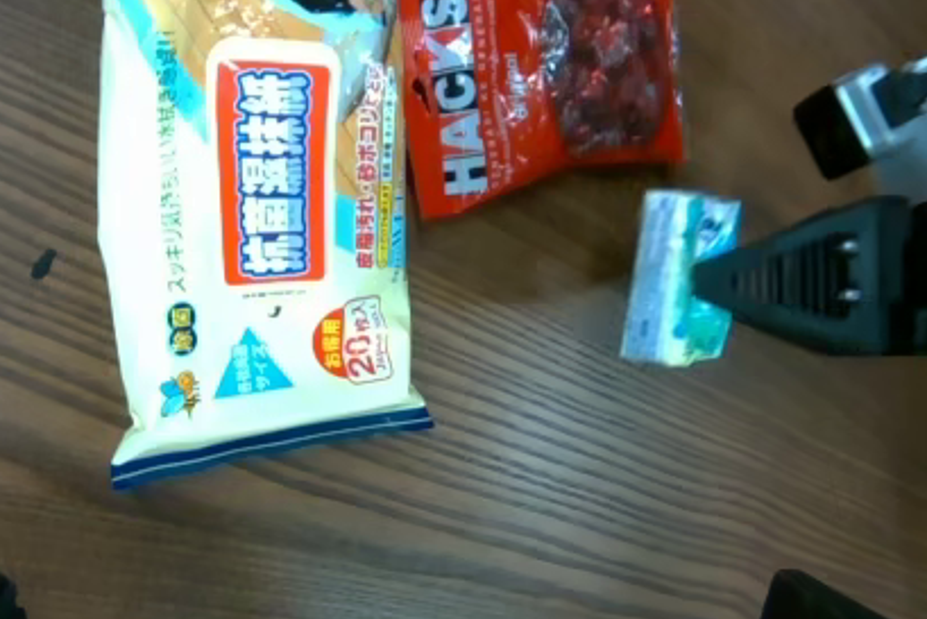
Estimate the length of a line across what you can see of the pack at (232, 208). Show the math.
Physical size ≈ 11.8 cm
Endpoints: (101, 215), (402, 201)
Apparent size = √((402 - 101)² + (215 - 201)²) = 301 px
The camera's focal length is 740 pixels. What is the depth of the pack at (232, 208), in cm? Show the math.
Depth = focal length · physical size / apparent size = 740 · 11.8 / 301 = 29.0 cm
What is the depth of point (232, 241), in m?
0.282
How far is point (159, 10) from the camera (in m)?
0.241
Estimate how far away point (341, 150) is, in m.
0.292
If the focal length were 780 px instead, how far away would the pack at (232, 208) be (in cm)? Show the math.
Depth = focal length · physical size / apparent size = 780 · 11.8 / 301 = 30.6 cm
